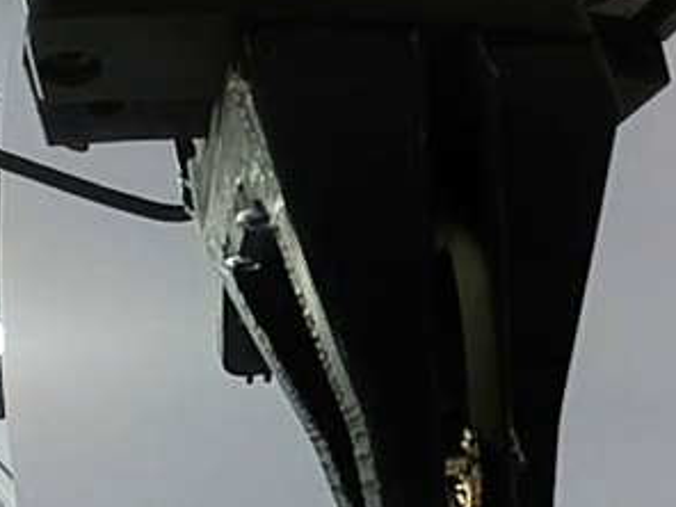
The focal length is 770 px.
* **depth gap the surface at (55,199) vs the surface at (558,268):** 710mm.
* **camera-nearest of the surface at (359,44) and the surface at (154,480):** The surface at (359,44).
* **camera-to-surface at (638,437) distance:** 558mm.
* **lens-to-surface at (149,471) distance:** 730mm.
